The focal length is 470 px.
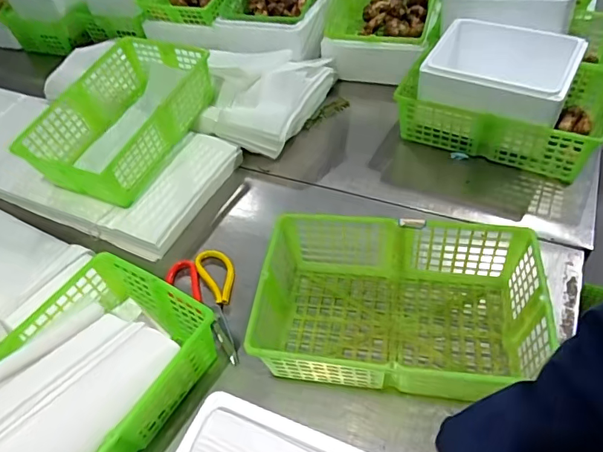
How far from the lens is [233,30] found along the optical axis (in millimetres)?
1031

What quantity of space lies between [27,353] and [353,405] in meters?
0.41

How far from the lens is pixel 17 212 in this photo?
878 mm

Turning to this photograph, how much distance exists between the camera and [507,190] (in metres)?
0.78

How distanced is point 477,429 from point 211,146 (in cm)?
68.6

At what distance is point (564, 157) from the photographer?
73.0cm

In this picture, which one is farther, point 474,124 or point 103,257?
point 474,124

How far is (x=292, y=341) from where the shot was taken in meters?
0.64

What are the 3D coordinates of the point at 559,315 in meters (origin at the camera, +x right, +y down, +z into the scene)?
(0.349, 0.121, 0.631)

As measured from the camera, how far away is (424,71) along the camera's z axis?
74.4cm

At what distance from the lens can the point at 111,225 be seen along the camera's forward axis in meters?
0.78

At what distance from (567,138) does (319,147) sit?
442mm

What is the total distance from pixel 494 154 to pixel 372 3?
477 mm

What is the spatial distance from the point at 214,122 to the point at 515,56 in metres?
0.55

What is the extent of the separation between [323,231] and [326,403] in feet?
0.76

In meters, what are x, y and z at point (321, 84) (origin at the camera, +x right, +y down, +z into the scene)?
(0.041, -0.289, 0.951)

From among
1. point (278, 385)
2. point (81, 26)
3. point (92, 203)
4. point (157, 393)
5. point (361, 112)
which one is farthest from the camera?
point (81, 26)

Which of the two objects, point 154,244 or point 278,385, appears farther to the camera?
point 154,244

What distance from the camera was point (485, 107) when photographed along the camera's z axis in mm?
739

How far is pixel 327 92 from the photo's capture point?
97.7 cm

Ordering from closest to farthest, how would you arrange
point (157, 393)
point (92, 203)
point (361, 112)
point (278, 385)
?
point (157, 393) < point (278, 385) < point (92, 203) < point (361, 112)

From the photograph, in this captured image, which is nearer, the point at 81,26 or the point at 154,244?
the point at 154,244

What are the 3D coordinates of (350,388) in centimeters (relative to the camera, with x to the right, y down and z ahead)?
(6.2, 20.5, 59.0)
